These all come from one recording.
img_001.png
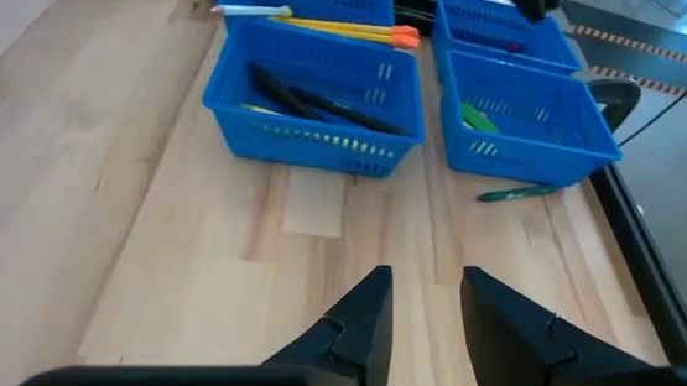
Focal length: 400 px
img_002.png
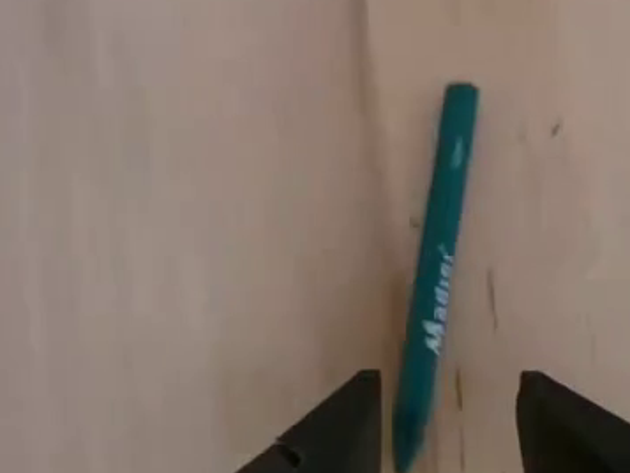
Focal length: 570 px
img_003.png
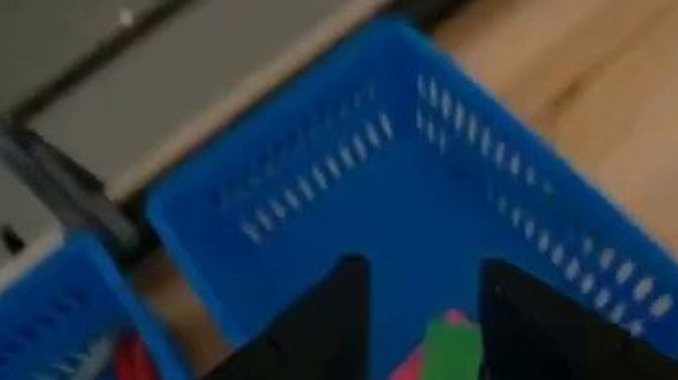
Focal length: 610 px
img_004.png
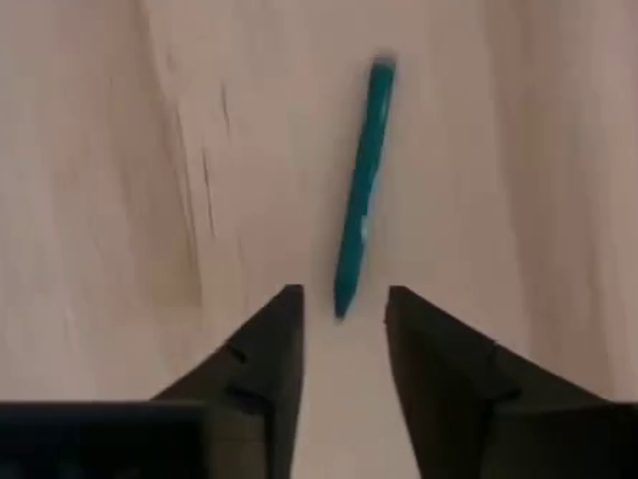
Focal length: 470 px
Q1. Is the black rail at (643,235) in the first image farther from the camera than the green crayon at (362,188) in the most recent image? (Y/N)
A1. Y

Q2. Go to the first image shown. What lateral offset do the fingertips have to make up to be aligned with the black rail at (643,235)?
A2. 213 millimeters to the right

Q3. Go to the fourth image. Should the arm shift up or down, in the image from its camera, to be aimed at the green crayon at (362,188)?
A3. up

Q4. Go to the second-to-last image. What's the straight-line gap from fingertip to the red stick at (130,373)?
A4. 165 millimeters

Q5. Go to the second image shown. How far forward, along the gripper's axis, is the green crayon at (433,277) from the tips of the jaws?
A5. 23 millimeters

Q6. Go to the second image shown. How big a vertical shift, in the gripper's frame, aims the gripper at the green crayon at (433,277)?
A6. 15 millimeters up

